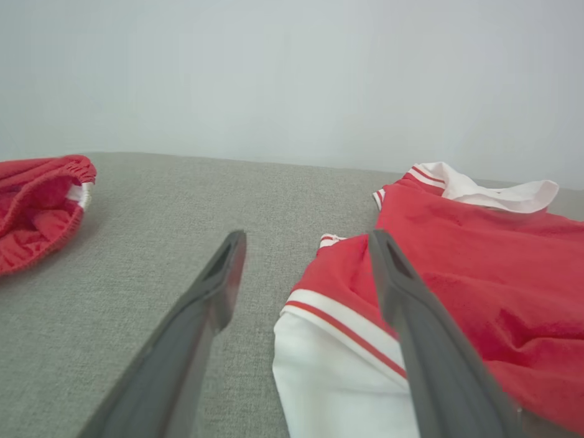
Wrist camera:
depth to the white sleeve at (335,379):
16.1 centimetres
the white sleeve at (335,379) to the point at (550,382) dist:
11.4 centimetres
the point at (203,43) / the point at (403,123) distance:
37.1 centimetres
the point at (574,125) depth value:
53.3 centimetres
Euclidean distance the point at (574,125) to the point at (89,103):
89.9 centimetres
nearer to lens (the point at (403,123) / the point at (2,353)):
the point at (2,353)
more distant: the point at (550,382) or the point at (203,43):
the point at (203,43)
